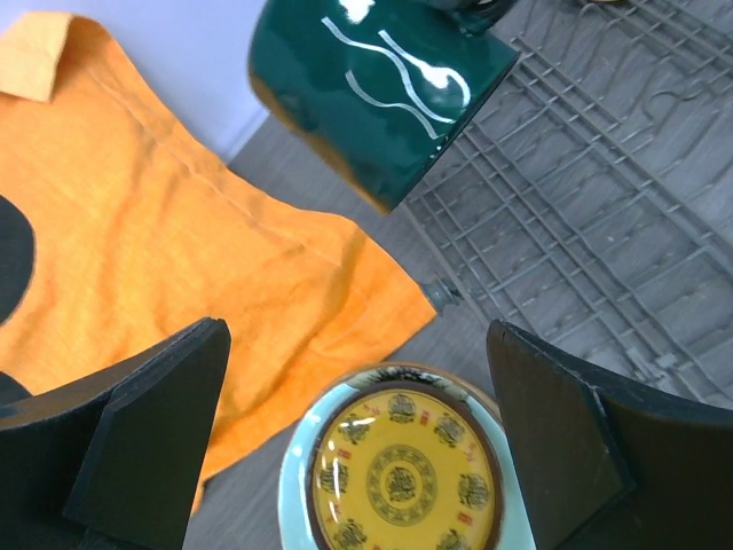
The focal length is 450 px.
Out of the dark teal mug @ column 379, row 79 and the orange Mickey Mouse cloth @ column 172, row 252, which is closer to where the gripper's fingertips are?
Answer: dark teal mug
Is the pale-green plate @ column 294, row 495 situated farther than 50 centimetres from the tips of the gripper's fingers, straight-line? Write 1 for yes and 0 for no.
Answer: 0
